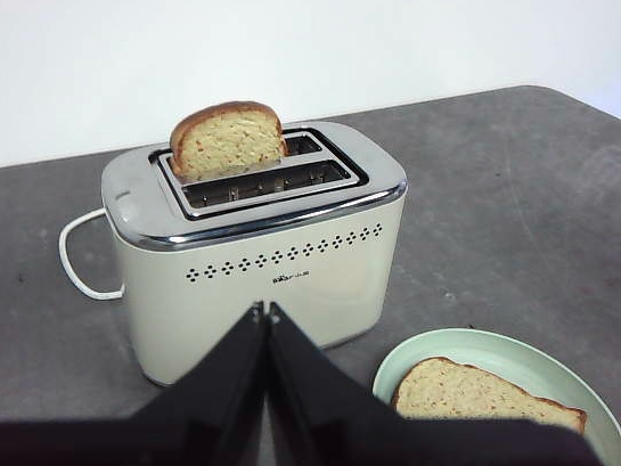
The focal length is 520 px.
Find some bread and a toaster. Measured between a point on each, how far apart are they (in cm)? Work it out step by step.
Bread: at (229, 137), depth ≈ 45.0 cm
Toaster: at (297, 231), depth ≈ 39.3 cm
Offset across the image ≈ 9.8 cm
Depth offset = 45.0 - 39.3 = 5.7 cm
Straight-line distance = sqrt(offset across the image^2 + depth offset^2) = sqrt(9.8^2 + 5.7^2) = 11.3 cm
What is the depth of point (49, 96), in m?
0.781
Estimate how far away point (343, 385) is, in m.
0.088
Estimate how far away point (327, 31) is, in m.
0.899
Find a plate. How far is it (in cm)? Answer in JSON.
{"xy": [503, 356], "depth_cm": 49.8}
